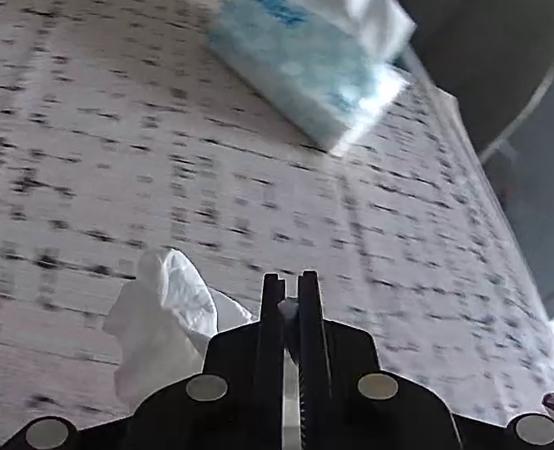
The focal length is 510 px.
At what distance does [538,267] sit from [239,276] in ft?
3.858

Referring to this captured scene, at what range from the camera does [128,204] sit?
0.264m

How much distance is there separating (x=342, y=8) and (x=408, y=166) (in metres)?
0.148

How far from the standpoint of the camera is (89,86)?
301mm

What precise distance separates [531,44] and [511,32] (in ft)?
0.158

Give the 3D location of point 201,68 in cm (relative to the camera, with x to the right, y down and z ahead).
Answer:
(-5.7, -11.7, 37.0)

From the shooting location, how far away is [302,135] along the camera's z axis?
0.378 m

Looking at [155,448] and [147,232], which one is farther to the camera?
[147,232]

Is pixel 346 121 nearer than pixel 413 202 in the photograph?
Yes

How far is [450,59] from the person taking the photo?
0.851 m

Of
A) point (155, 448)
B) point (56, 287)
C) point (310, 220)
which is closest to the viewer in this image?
point (155, 448)

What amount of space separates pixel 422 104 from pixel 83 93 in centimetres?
36.6

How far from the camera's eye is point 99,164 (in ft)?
0.881

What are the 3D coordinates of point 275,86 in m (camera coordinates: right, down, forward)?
(-0.001, -0.102, 0.368)

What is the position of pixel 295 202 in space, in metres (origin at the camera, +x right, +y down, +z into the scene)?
(0.012, -0.014, 0.328)

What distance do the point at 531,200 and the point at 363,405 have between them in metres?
1.345

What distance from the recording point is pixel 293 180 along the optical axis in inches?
13.39

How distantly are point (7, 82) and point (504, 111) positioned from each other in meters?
0.733

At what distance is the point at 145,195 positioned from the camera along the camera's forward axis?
27.2cm

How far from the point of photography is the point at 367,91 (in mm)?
358

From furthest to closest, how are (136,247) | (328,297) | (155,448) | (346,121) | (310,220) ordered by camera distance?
(346,121) → (310,220) → (328,297) → (136,247) → (155,448)

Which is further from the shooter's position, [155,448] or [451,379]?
[451,379]

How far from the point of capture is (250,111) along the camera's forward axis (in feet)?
1.201
